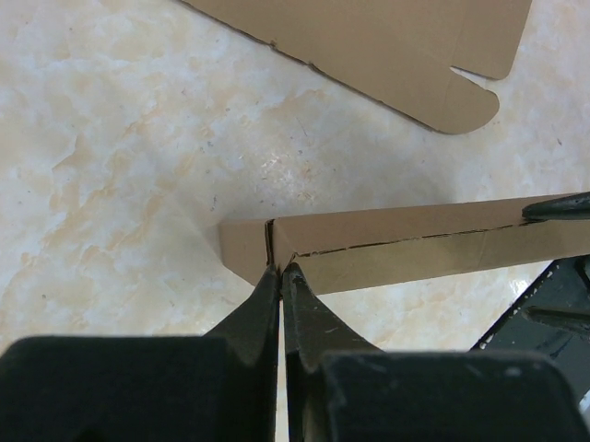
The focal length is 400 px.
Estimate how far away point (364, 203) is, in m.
0.313
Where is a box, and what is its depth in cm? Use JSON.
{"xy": [359, 249], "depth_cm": 15.5}
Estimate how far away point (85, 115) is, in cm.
25.3
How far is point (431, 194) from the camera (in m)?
0.333
